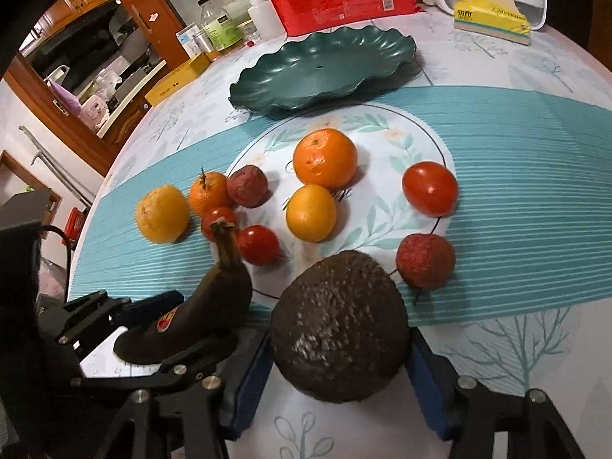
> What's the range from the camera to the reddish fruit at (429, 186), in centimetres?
Roughly 13.5 centimetres
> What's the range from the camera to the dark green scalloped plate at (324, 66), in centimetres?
Roughly 25.9 centimetres
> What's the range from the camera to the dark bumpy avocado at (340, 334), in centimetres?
Roughly 8.9 centimetres
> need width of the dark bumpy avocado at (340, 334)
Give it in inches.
Roughly 2.3 inches
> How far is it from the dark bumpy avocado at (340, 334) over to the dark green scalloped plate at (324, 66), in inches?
Roughly 12.9 inches
